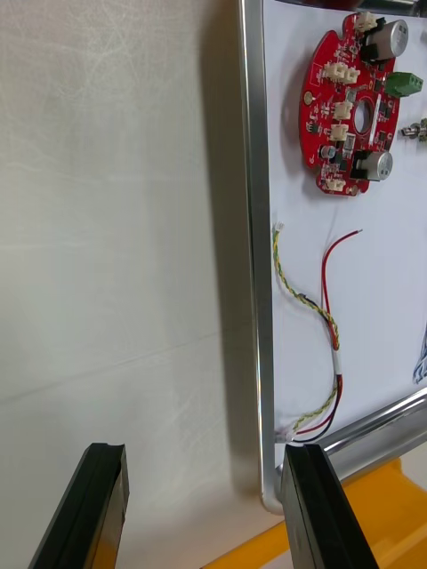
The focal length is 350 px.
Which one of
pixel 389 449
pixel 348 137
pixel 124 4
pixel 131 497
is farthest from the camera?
pixel 389 449

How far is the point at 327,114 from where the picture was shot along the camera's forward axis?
0.176 m

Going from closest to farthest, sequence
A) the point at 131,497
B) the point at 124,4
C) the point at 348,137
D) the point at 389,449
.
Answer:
1. the point at 124,4
2. the point at 348,137
3. the point at 131,497
4. the point at 389,449

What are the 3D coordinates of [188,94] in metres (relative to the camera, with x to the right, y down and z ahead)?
(-0.008, -0.091, 0.167)

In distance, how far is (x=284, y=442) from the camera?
278 mm

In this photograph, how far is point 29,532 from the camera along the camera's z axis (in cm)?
19.9

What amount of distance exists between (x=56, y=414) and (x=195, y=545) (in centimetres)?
17.4

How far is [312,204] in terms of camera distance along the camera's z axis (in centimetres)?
22.0

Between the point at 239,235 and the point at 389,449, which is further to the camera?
the point at 389,449

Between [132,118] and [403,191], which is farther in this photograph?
[403,191]

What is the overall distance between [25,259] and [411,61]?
25.3 centimetres

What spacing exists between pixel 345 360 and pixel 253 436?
0.095m

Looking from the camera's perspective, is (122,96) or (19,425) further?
(19,425)

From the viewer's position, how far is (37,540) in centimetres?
20.3

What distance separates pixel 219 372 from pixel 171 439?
54 millimetres

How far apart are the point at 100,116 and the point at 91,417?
15.5cm

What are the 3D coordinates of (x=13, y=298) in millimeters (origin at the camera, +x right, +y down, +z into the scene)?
(-87, 6, 159)

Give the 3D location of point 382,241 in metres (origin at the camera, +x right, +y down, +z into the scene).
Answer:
(0.131, -0.032, 0.258)

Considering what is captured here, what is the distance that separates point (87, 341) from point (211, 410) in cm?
10.0

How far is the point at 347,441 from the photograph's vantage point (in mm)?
305

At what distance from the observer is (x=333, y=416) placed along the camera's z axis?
11.68 inches

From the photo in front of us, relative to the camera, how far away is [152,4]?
0.150 m

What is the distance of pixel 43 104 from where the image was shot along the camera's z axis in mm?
141
